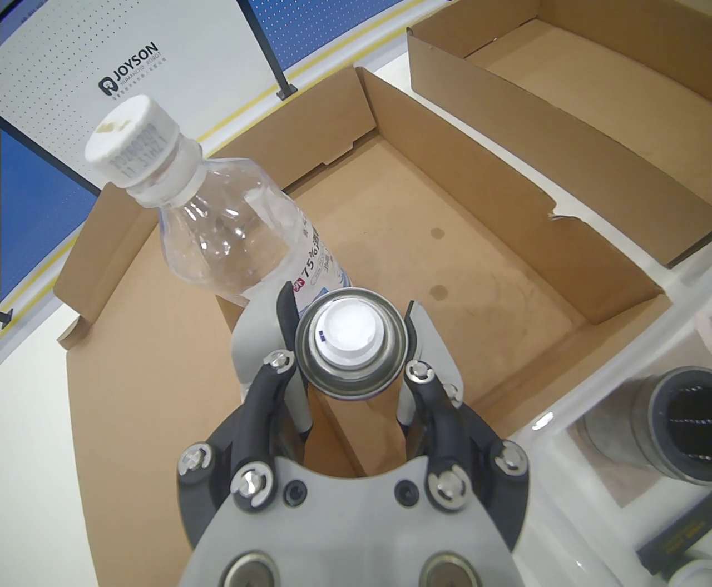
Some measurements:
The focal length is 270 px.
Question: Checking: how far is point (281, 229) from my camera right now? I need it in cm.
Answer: 11.9cm

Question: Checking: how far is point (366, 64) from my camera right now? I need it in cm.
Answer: 169.0cm

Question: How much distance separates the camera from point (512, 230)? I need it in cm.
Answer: 20.3cm

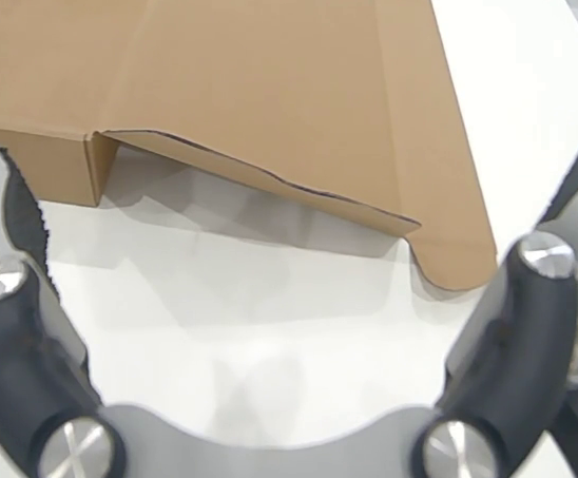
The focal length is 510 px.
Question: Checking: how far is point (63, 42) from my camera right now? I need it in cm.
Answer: 38.0cm

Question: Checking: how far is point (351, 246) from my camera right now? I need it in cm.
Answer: 33.6cm

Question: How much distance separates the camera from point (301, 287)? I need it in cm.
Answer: 31.6cm

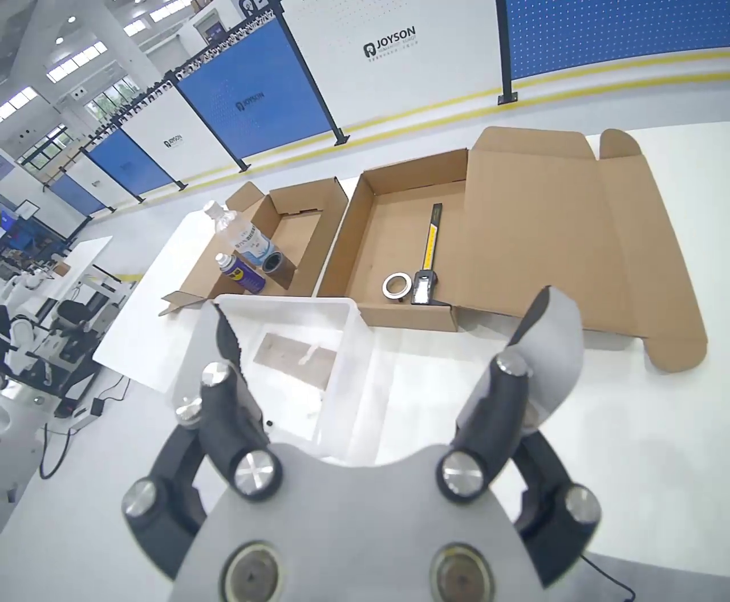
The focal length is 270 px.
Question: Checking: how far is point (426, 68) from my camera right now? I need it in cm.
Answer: 197.9cm

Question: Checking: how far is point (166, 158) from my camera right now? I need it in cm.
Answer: 376.7cm

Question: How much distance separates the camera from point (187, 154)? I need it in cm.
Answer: 358.8cm

